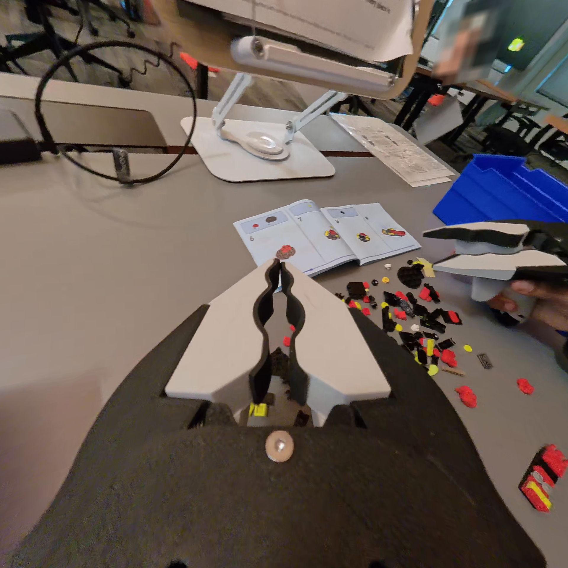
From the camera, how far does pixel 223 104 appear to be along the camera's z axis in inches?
12.52

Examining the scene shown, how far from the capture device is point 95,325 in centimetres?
17.5

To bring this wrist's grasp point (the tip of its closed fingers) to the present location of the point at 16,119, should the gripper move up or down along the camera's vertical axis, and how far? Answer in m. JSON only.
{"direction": "up", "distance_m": 0.152}

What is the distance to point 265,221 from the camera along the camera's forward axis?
0.923ft

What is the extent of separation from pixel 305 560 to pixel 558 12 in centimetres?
650.5

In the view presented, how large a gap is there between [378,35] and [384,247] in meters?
0.241

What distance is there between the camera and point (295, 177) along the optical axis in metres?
0.373

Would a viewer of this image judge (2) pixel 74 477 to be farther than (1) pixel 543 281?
No

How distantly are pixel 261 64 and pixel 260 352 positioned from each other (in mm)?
266

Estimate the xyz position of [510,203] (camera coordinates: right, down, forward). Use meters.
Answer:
(0.327, -0.116, 0.345)

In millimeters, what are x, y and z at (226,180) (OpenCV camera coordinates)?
(-77, -138, 319)

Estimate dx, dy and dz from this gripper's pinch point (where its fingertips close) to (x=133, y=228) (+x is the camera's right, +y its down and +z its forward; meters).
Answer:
(-0.147, -0.040, 0.080)

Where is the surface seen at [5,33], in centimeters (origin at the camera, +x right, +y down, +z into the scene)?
(-196.1, -176.8, 168.0)

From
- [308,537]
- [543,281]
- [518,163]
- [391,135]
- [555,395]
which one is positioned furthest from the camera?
[391,135]

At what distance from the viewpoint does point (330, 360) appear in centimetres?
7.3

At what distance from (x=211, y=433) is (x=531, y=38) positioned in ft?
21.360

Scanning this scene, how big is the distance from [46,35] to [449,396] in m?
2.570

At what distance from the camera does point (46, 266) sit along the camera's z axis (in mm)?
188

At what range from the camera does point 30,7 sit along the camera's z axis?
1298 mm

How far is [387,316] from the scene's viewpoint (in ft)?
0.830

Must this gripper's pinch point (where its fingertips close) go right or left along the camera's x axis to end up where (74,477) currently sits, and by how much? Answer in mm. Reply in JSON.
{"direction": "left", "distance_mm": 43}

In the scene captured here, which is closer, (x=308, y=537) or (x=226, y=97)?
(x=308, y=537)

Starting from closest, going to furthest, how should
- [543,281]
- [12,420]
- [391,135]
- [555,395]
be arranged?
[12,420]
[543,281]
[555,395]
[391,135]

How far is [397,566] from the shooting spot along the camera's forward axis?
0.037 metres

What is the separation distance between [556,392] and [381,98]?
421 millimetres

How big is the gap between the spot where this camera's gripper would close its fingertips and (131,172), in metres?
0.244

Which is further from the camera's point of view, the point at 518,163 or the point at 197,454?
the point at 518,163
